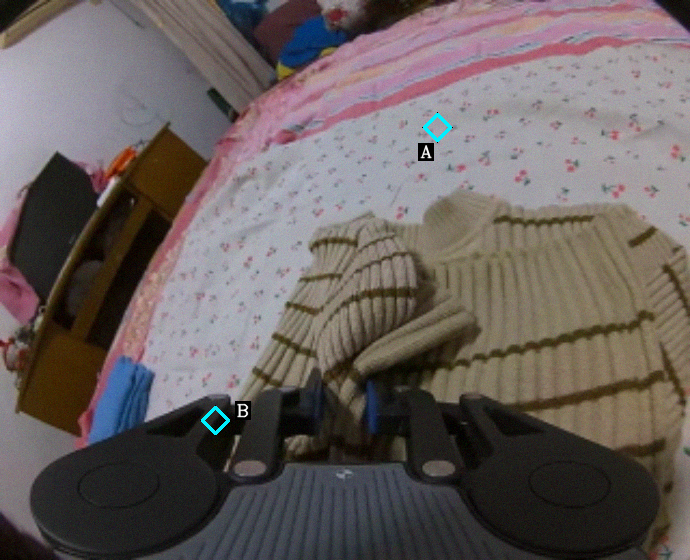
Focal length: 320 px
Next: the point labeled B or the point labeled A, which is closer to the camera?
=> The nearer one is the point labeled B.
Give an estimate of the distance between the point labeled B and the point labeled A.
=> Straight line: 36.2 cm.
